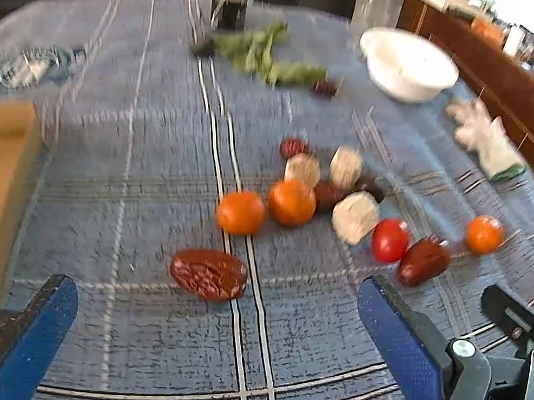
If I put my fingers on the left side of the white glove, from the camera's view, are they between the white glove and the big wrinkled date at pixel (208, 274)? -> Yes.
If this scene were split into depth-ordered layers for compositing, would the layer for the white glove sit above the layer for the glossy dark date at pixel (423, 262)? -> No.
Is it true that the white glove is closer to the camera than the big wrinkled date at pixel (208, 274)? -> No.
Of two statements, 'the lone small orange at pixel (483, 233) is left of the centre' and 'the lone small orange at pixel (483, 233) is right of the centre', which is false, the first or the second? -> The first.
Imagine showing someone this image flipped left-to-right; which object would they see farther left, the pale chunk or the white glove? -> The white glove.
With image x growing to the right, if the target is the glossy dark date at pixel (423, 262) and the gripper is at the big wrinkled date at pixel (208, 274), is the error (target x minus gripper x) positive or negative? -> Positive.
